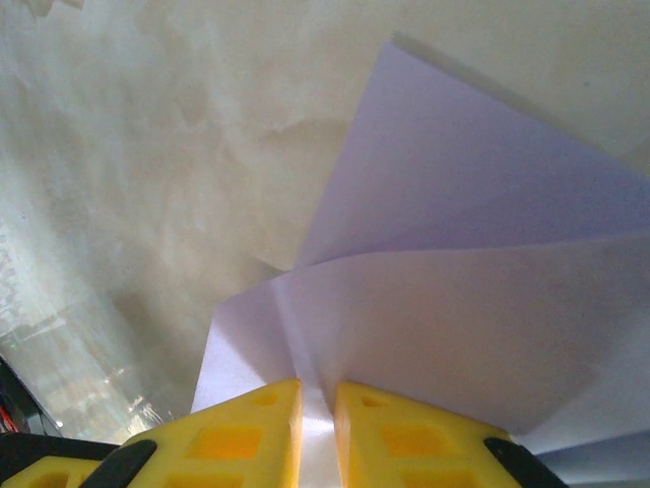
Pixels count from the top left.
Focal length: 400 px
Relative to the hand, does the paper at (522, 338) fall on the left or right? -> From what I can see, right.
